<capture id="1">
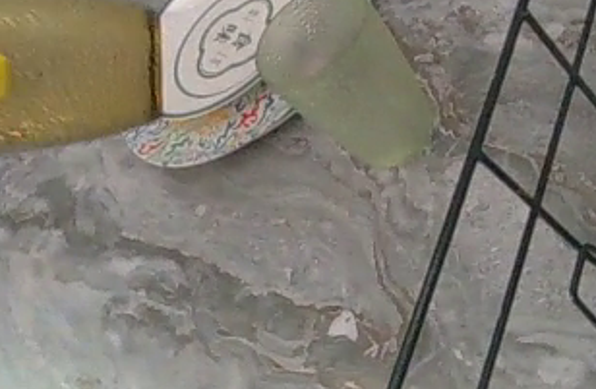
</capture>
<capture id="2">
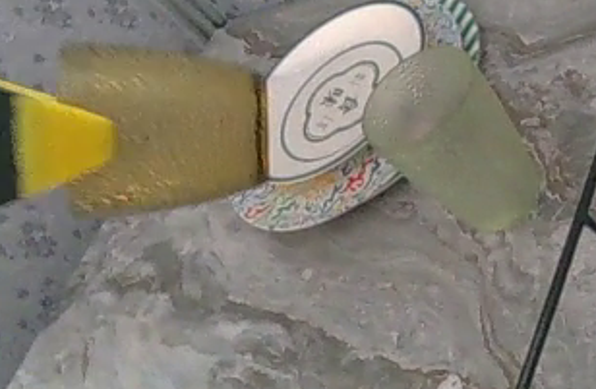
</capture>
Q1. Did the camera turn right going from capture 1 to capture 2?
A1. no

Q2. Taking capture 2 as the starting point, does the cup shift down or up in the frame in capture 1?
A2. up

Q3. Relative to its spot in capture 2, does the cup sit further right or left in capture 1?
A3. left

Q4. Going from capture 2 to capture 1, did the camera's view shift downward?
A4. yes

